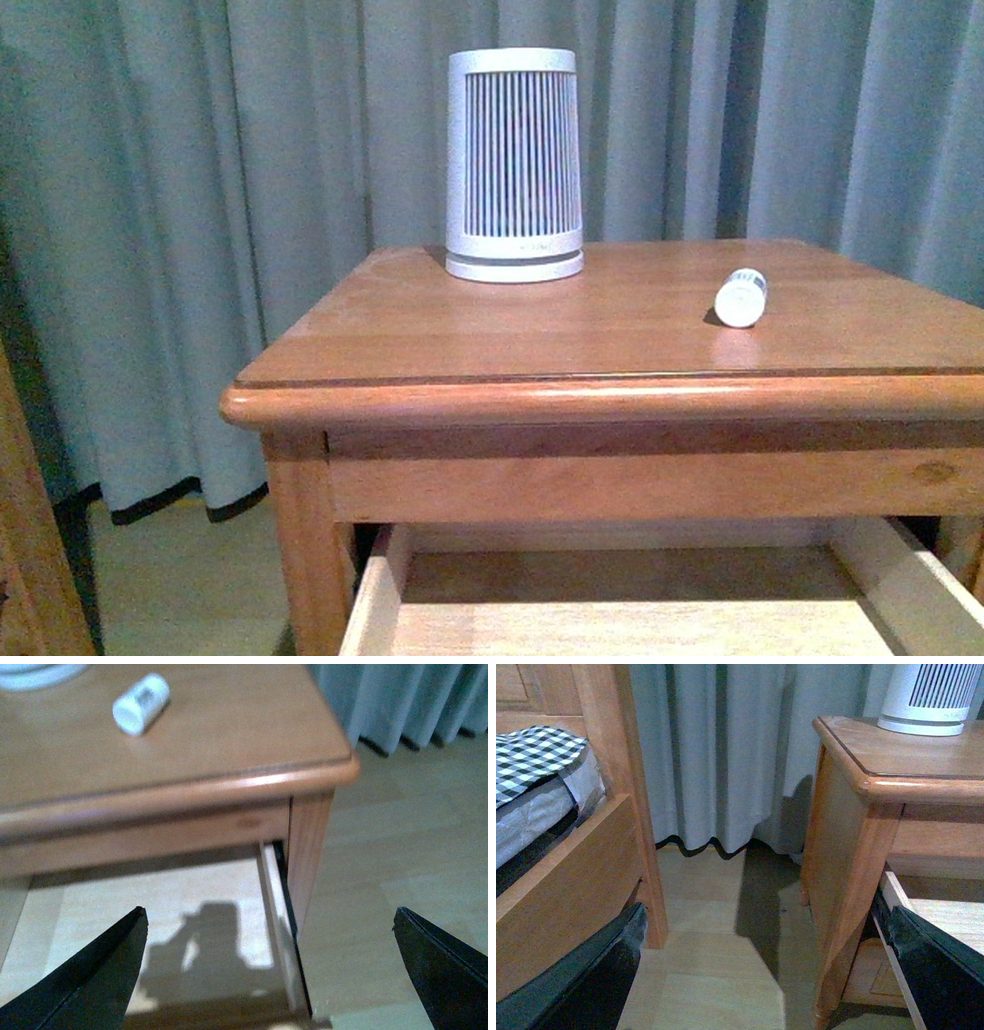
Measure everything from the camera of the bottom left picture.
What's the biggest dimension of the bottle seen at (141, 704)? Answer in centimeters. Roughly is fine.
In real life, the bottle seen at (141, 704) is about 6 centimeters long.
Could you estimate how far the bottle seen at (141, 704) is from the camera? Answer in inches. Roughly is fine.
Looking through the camera, the bottle seen at (141, 704) is about 10 inches away.
